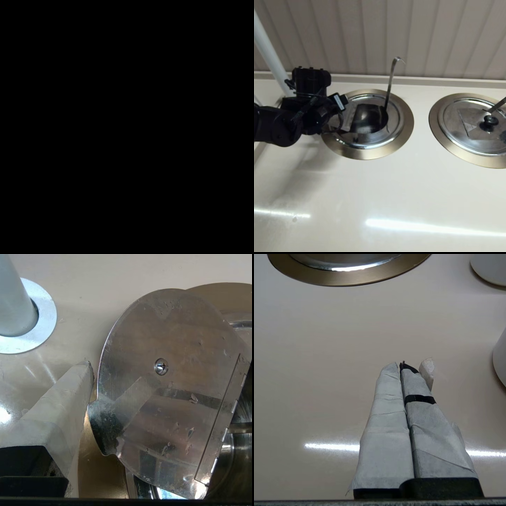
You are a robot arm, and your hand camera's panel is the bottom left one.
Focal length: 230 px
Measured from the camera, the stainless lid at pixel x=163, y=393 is 6 in away.
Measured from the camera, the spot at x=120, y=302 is 8 in away.
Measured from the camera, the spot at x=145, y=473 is 6 in away.
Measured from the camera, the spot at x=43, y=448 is 3 in away.
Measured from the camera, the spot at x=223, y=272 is 9 in away.
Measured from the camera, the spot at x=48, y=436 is 3 in away.
